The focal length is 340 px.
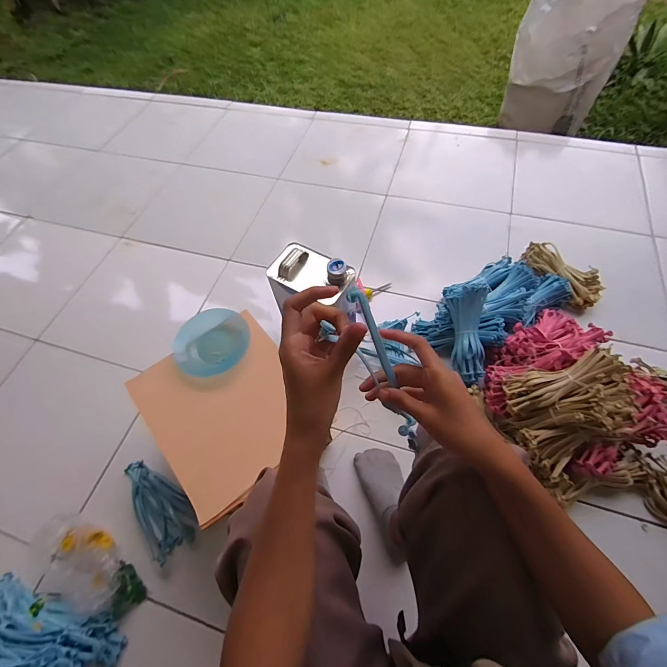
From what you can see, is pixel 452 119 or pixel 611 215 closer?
pixel 611 215

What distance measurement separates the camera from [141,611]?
60.8 centimetres

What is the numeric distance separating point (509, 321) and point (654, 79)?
1615 mm

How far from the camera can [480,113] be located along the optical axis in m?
1.735

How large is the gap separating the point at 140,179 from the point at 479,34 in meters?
2.197

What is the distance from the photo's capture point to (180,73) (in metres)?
1.896

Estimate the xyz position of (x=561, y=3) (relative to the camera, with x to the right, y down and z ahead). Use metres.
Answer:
(0.800, -1.158, 1.181)

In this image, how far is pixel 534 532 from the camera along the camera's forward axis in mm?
287

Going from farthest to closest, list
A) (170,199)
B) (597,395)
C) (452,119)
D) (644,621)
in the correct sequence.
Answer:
(452,119) > (170,199) > (597,395) > (644,621)

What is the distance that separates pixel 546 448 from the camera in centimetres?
62.4

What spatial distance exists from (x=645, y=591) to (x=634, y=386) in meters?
0.347

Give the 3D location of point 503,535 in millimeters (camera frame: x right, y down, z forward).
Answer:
(156, 185, 308)

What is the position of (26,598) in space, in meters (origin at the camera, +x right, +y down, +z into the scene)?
(-0.521, 0.450, 0.572)

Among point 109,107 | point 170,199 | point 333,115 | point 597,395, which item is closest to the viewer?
point 597,395

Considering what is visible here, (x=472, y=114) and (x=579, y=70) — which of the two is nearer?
(x=579, y=70)

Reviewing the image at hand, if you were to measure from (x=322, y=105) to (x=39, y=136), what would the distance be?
1.487 metres

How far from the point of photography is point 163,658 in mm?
589

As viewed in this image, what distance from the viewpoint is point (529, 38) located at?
1207mm

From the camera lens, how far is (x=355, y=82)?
1.843m

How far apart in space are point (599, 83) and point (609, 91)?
47.7 cm

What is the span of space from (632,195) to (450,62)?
4.481ft

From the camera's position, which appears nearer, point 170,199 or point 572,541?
point 572,541

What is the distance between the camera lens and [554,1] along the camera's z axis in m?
1.185
